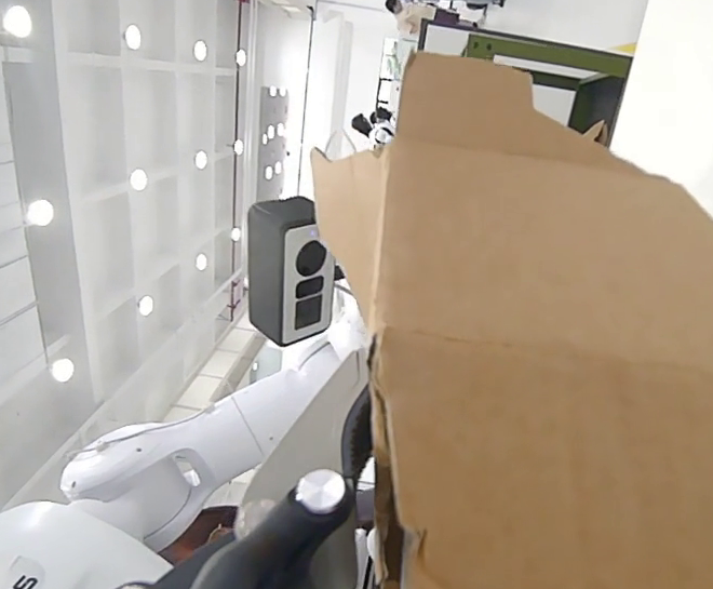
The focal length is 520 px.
**Estimate depth: the carton at (614,445). (Unit: feet) Format: JSON**
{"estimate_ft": 0.2}

**The spot at (35,34) to the carton at (614,445), how far? (Unit: feet) Format: JSON**
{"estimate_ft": 18.4}

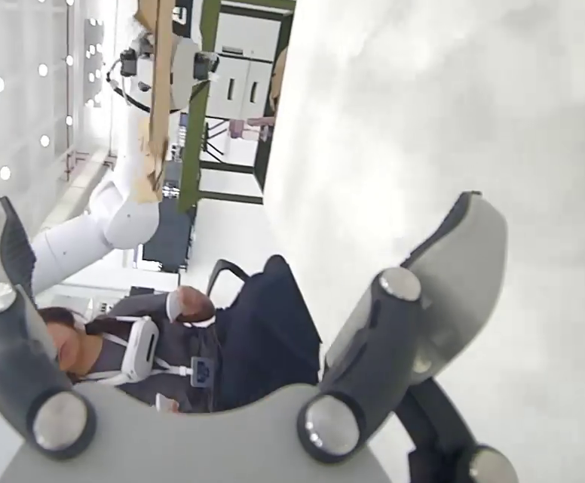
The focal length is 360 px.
**Estimate depth: the spot at (216,385). (Unit: feet) Format: JSON**
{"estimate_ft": 3.3}

**The spot at (79,93) to the spot at (381,43), how far? (Unit: feet) Format: JSON**
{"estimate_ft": 24.6}

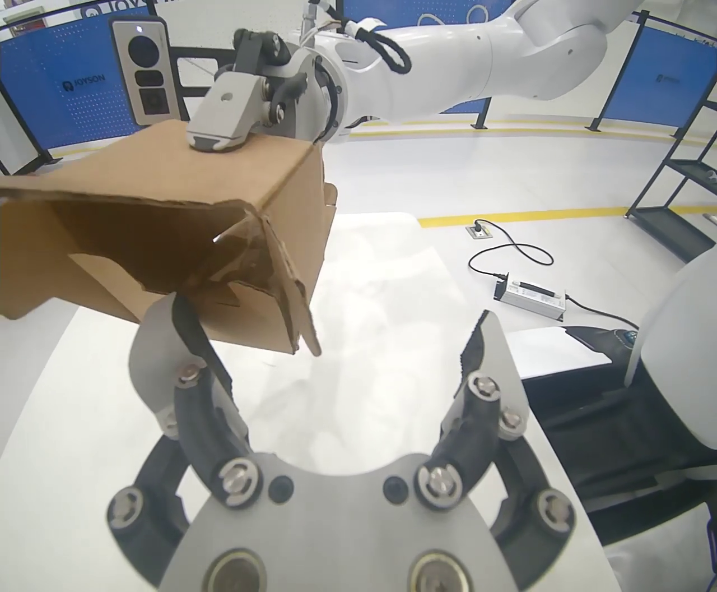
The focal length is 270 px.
**Estimate depth: the spot at (517,151). (Unit: feet) Format: JSON**
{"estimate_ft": 7.7}

**The carton at (167,223) to the spot at (517,151), how far? (Unit: feet) Format: JSON**
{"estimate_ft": 10.1}

